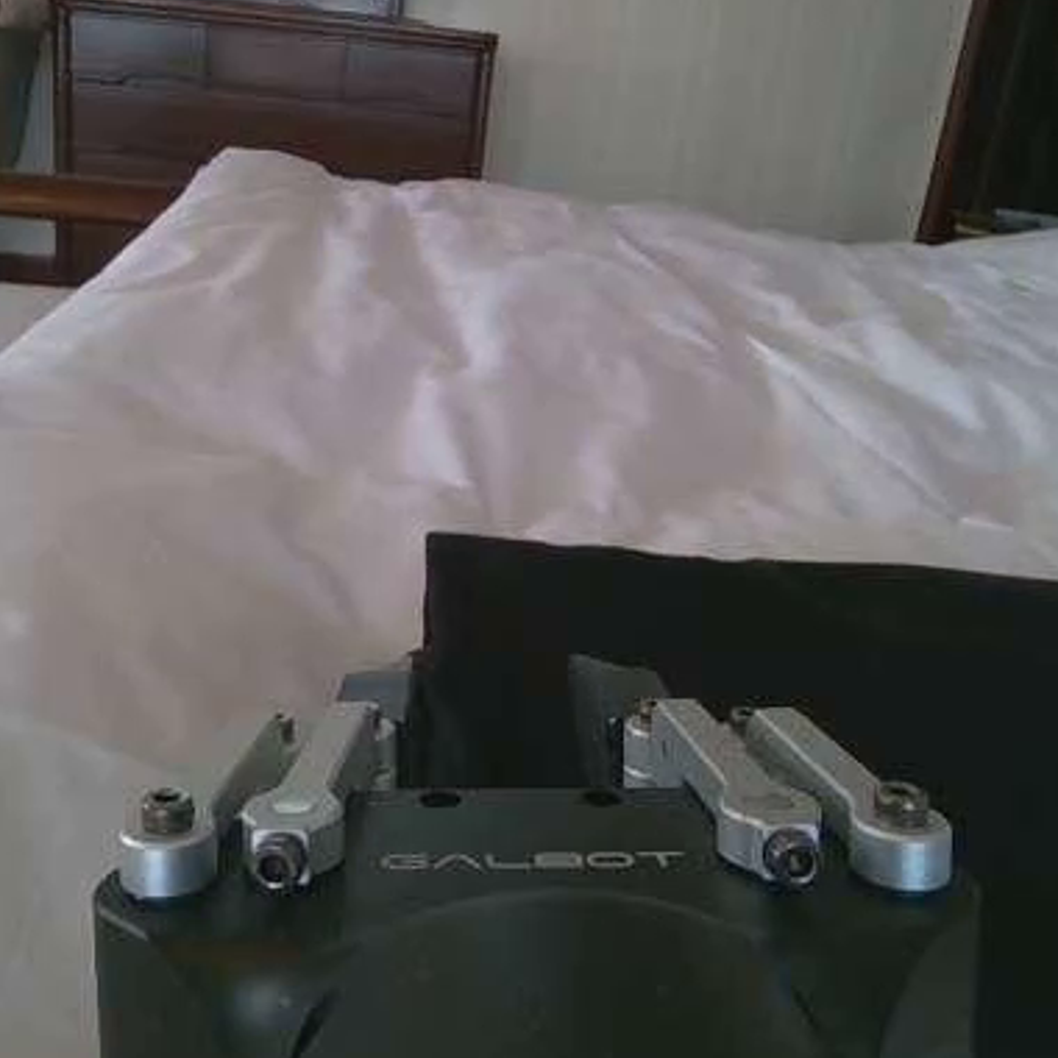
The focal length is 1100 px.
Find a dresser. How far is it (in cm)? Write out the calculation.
Position in the image: (165, 79)
Edge pixels: (58, 80), (485, 119)
Size in the image = √((485 - 58)² + (119 - 80)²) = 429 px
Physical size ≈ 112.3 cm
Depth = focal length · physical size / size in the image = 1100 · 112.3 / 429 = 287.9 cm
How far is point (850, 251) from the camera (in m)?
1.529
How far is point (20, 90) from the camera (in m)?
3.069
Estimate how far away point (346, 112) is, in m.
2.936
